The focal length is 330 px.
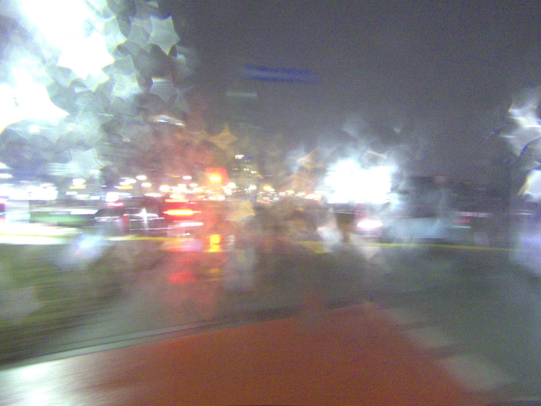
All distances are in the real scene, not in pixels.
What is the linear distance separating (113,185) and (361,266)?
14708mm

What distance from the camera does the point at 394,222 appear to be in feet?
41.8

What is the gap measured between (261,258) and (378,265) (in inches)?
101

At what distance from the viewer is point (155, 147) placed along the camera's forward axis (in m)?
47.1

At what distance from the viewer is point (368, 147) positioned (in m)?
10.3

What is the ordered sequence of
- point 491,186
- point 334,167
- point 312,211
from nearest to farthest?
1. point 334,167
2. point 312,211
3. point 491,186

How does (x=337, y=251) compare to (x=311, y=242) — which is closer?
(x=337, y=251)

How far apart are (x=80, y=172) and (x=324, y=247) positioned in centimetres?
3272

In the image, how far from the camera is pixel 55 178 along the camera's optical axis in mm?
33307

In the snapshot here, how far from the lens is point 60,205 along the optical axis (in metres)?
18.8

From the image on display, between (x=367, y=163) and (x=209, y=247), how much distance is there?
17.5 feet

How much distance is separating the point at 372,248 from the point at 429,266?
3138mm

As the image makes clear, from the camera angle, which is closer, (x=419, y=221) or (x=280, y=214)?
(x=419, y=221)

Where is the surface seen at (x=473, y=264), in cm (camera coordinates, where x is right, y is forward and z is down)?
(410, 674, 118)

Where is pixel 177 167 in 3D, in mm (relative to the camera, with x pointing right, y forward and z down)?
(-15394, 55085, -5605)

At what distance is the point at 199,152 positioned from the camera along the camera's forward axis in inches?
2476

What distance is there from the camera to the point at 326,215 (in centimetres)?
1873

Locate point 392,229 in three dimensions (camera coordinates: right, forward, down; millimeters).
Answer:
(4636, 12749, 987)

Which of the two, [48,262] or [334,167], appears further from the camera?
[334,167]

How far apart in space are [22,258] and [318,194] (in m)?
74.6

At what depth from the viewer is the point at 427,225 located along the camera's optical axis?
12703 mm

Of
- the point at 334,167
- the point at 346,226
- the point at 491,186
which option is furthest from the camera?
the point at 491,186

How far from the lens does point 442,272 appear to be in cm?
631
